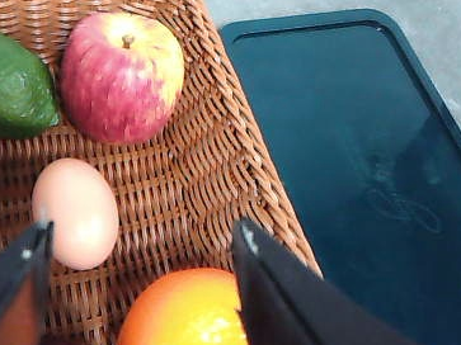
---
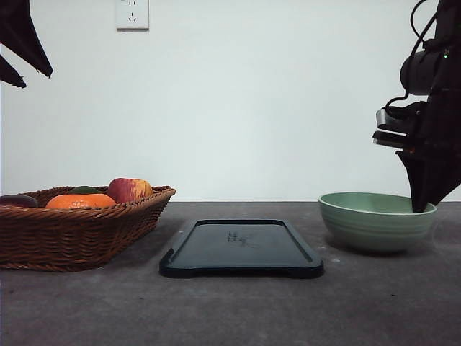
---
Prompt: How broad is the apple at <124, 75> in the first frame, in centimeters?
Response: 6.8

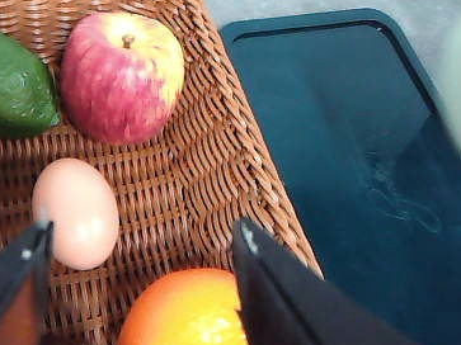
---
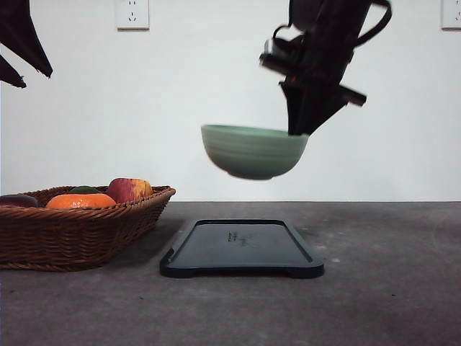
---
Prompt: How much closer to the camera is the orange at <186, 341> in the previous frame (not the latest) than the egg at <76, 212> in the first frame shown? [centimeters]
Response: 4.0

